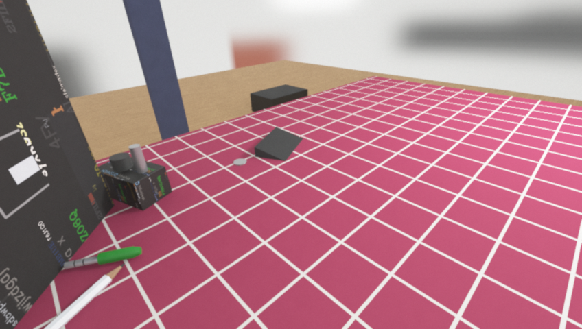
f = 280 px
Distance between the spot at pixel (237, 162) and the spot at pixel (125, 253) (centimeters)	20.5
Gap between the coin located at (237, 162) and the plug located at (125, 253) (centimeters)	18.6
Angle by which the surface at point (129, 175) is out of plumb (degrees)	90
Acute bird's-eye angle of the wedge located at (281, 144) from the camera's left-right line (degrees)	70
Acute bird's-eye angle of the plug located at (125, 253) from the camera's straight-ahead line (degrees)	76
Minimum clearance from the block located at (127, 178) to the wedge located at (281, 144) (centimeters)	14.0
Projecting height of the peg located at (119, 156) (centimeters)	1.6
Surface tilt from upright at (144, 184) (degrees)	0
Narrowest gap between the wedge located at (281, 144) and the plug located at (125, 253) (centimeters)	22.3
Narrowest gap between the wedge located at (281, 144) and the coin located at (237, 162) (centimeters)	1.9
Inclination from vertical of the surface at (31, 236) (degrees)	0
